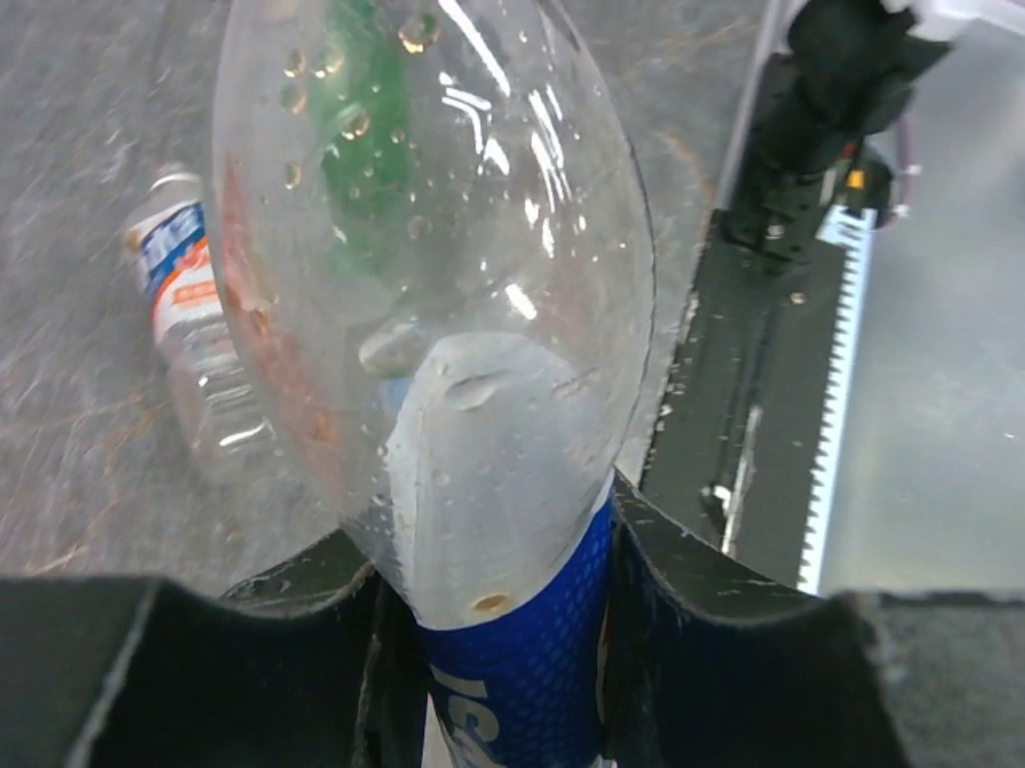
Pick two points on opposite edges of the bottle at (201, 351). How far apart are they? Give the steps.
Actual span ≈ 17.8 cm
Edge pixels: (153, 184), (237, 477)
Apparent span = √((237 - 153)² + (477 - 184)²) = 305 px
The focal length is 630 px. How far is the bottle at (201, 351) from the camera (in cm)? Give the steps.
Distance from the camera = focal length · actual span / apparent span = 630 · 17.8 / 305 = 36.8 cm
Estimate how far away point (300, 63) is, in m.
0.062
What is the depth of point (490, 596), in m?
0.074
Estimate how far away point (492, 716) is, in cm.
8.7
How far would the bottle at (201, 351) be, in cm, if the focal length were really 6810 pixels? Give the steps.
Distance from the camera = focal length · actual span / apparent span = 6810 · 17.8 / 305 = 397.4 cm
